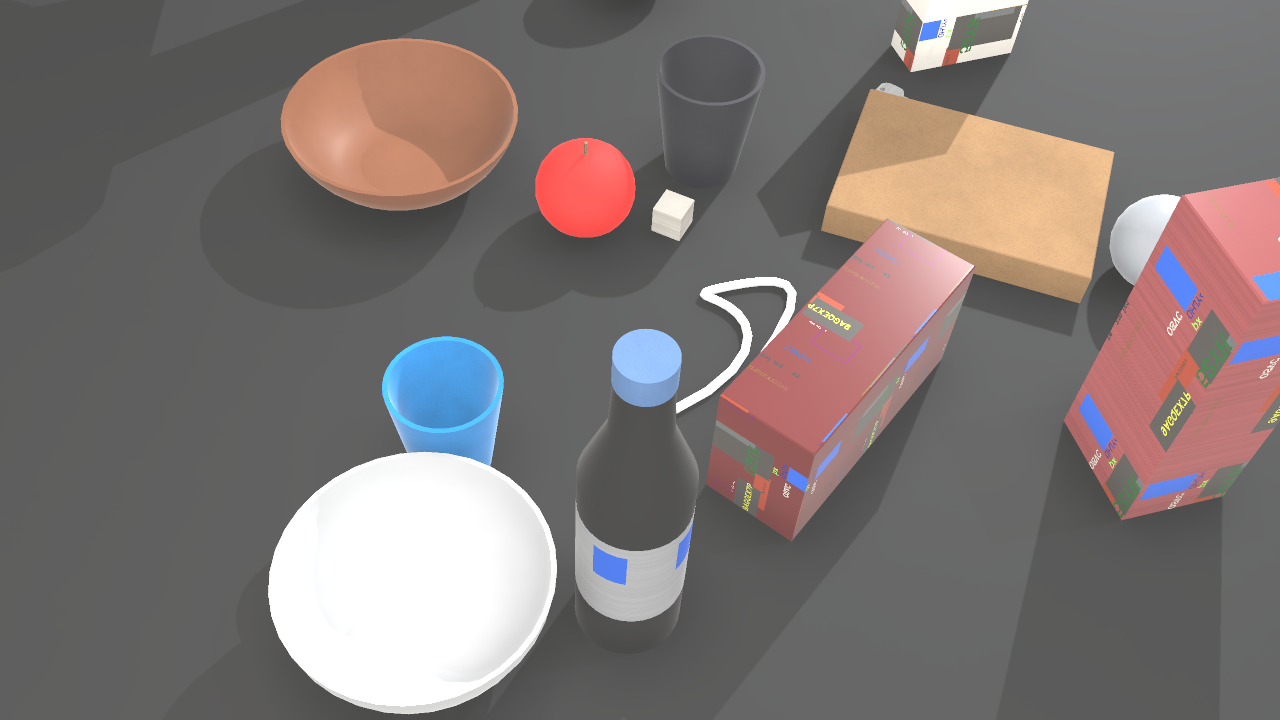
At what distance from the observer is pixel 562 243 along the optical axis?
0.91m

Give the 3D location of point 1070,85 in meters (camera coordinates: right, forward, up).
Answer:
(0.347, 1.039, 0.221)

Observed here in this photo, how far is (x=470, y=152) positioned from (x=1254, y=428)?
1.824ft

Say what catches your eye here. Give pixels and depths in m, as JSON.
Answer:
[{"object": "bottle", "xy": [635, 502], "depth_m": 0.601}, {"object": "box", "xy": [835, 377], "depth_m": 0.727}]

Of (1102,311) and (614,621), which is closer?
(614,621)

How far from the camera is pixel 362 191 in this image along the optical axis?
0.86 metres

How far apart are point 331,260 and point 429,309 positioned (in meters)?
0.08

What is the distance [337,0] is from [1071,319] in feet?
2.08

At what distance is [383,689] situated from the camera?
68.6 cm

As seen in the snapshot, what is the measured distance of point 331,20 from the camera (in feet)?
3.44

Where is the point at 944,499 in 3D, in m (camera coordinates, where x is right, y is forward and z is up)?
(0.187, 0.790, -0.086)

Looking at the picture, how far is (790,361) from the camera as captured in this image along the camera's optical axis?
732 millimetres

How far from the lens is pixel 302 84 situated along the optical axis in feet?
3.03

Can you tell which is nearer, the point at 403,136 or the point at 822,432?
the point at 822,432

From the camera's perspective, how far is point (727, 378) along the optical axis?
2.739 ft

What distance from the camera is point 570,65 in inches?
40.41

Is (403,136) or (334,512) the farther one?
(403,136)

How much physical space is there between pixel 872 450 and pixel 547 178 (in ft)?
0.93
